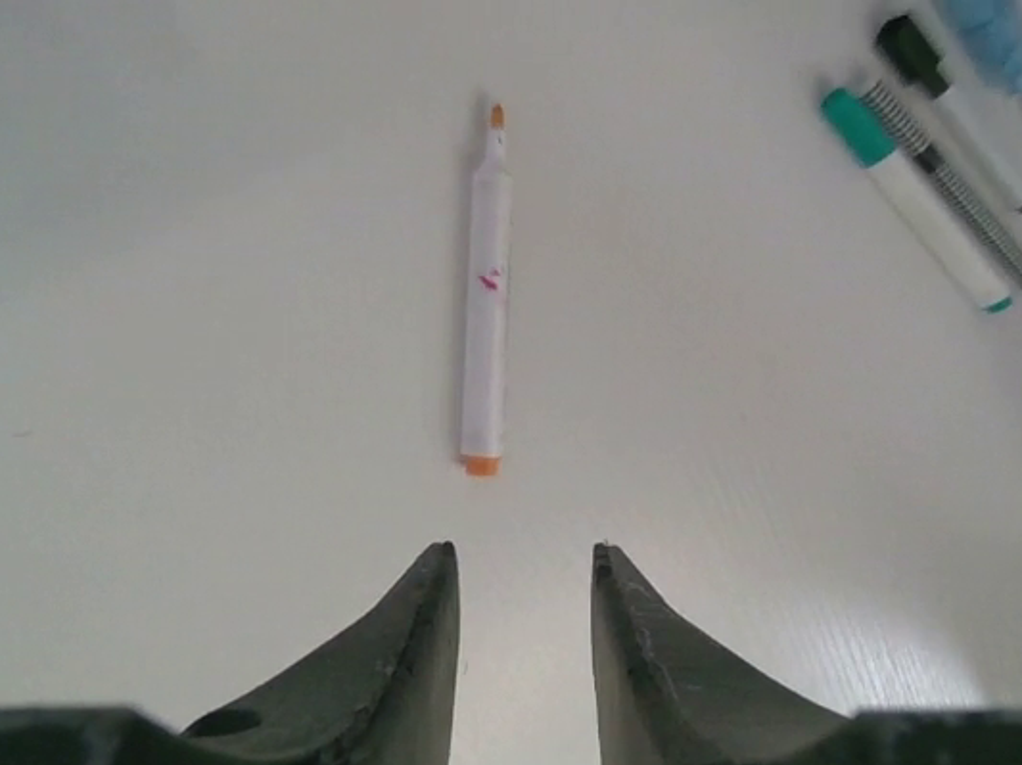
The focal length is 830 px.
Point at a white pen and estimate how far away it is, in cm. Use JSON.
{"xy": [491, 183], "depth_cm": 25.1}
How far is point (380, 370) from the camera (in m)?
0.248
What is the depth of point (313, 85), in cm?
22.9
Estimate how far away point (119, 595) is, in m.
0.227
